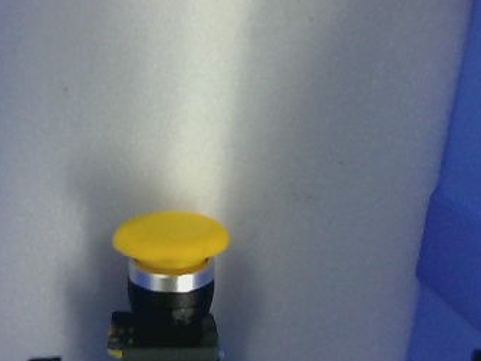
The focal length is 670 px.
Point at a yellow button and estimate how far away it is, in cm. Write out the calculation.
Pixel: (174, 243)
Edge pixels: (114, 243), (227, 243)
Apparent size = 227 - 114 = 113 px
Real size ≈ 3.8 cm
Depth = focal length · real size / apparent size = 670 · 3.8 / 113 = 22.5 cm
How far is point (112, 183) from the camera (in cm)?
24.4
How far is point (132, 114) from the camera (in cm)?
24.1
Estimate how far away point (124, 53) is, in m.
0.24
